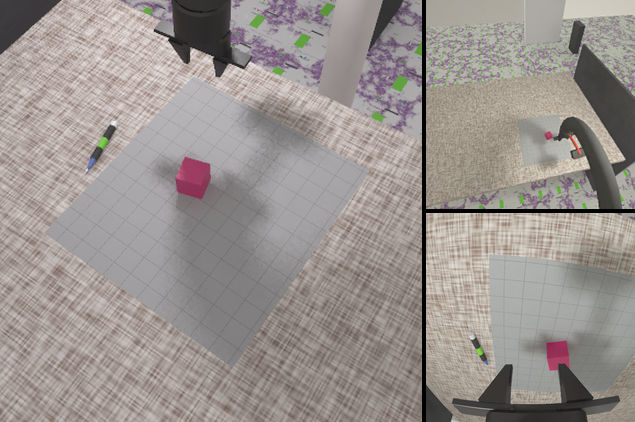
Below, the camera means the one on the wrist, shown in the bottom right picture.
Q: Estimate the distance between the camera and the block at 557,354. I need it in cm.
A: 26.7cm
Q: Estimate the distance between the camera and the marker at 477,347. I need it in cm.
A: 30.0cm
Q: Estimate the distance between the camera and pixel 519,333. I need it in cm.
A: 28.6cm
